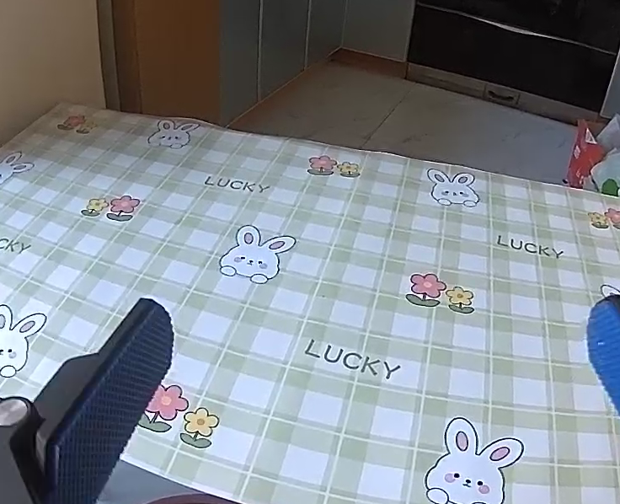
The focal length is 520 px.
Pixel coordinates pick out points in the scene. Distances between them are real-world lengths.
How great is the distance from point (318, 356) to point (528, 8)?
75.06 inches

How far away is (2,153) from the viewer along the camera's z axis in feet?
2.49

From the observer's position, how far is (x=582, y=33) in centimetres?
176.7

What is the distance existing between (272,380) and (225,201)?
29.4cm

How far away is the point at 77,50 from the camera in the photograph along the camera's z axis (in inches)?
35.84

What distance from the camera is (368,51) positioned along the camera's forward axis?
225.6 centimetres

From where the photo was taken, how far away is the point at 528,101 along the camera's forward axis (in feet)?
6.76

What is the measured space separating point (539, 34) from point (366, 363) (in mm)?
1899

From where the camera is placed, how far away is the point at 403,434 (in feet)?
1.47

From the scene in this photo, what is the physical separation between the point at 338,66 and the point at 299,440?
2.10 meters

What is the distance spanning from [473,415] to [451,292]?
16.9 cm

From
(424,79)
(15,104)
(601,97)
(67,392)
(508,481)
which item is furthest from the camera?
(424,79)

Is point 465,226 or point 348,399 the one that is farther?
point 465,226

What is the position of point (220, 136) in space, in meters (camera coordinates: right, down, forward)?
(-0.149, -0.185, 0.829)

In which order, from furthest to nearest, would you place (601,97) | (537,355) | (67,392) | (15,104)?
(601,97) > (15,104) > (537,355) > (67,392)

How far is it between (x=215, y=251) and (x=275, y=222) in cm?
9.5

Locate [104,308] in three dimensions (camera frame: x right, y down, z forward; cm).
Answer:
(-22.6, 6.8, 54.1)

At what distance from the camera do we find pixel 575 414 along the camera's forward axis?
0.45 metres

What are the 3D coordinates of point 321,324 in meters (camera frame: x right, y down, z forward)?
(0.011, 0.076, 0.546)

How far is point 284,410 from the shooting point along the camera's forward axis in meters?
0.47

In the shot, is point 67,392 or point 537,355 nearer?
point 67,392

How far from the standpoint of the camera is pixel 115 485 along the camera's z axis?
2.810 feet
